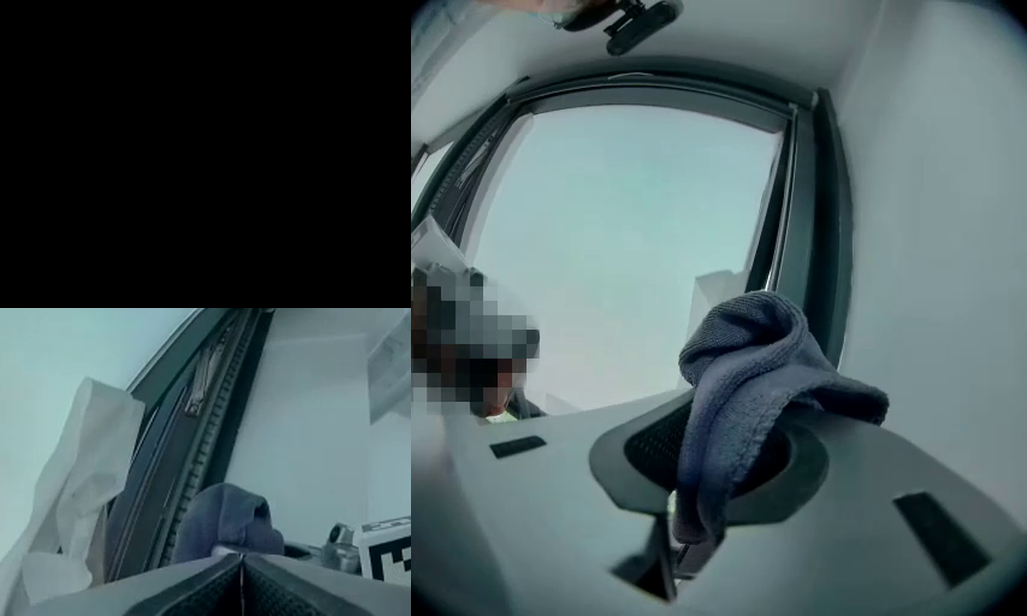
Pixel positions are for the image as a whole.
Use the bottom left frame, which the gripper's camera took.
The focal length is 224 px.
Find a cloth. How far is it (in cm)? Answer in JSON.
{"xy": [224, 522], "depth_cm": 20.2}
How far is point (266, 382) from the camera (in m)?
0.429
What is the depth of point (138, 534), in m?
0.265
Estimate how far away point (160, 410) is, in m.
0.319
